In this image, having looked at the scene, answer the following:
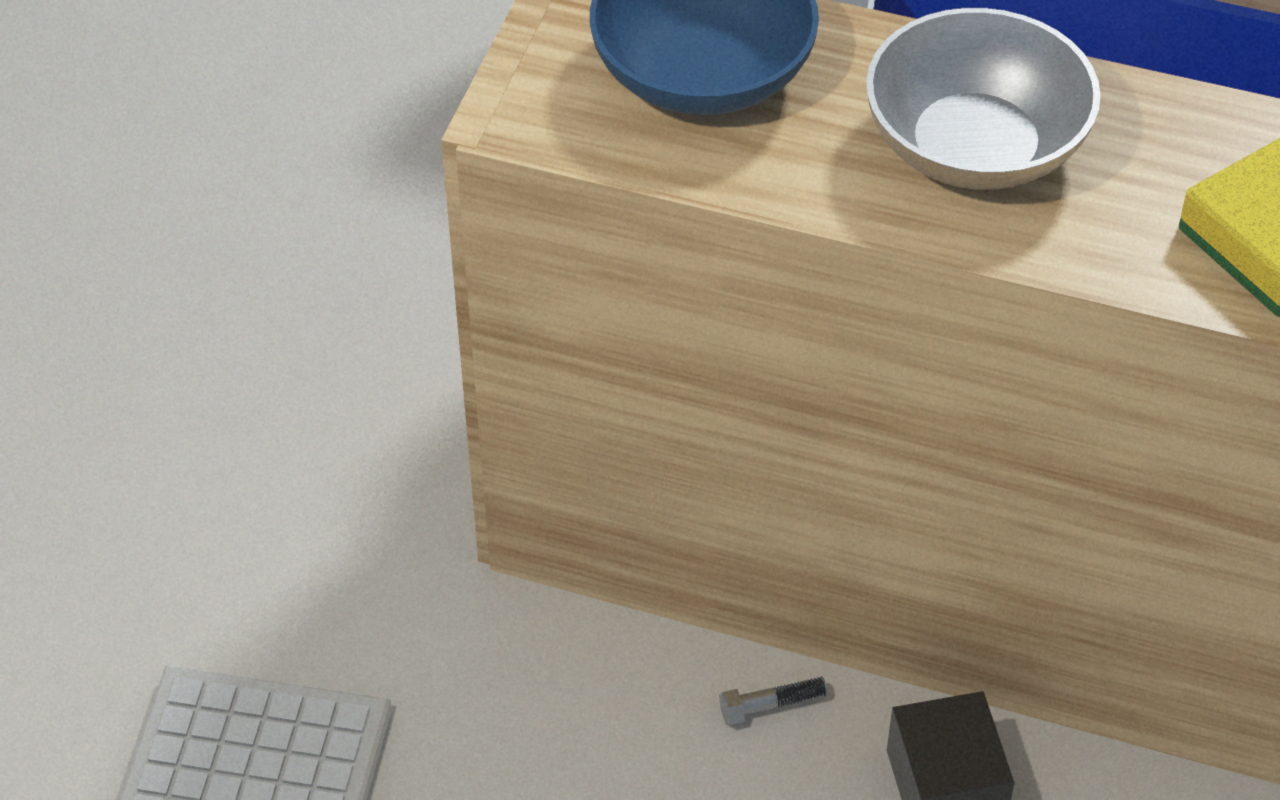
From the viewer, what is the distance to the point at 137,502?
156.4 centimetres

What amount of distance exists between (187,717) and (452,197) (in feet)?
1.159

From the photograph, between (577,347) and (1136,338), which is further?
(577,347)

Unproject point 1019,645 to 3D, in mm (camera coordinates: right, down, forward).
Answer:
(205, 133, 1420)

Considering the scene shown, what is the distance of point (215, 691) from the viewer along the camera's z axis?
1460 millimetres

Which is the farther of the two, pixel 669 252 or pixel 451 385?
pixel 451 385

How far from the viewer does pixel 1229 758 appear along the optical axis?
1.437m

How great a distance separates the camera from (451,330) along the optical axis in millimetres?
1647

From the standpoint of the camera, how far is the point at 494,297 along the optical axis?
4.386ft

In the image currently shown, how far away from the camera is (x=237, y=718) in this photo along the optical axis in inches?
57.04

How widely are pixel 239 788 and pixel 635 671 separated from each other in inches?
9.10

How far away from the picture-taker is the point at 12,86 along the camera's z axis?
70.29 inches

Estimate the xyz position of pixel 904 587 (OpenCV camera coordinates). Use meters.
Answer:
(0.142, 0.101, 1.413)

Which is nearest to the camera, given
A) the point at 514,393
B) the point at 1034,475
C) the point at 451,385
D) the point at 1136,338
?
the point at 1136,338

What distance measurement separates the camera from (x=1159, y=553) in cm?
132.1

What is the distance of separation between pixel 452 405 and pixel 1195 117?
1.739 ft

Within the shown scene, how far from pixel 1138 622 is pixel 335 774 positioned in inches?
17.25
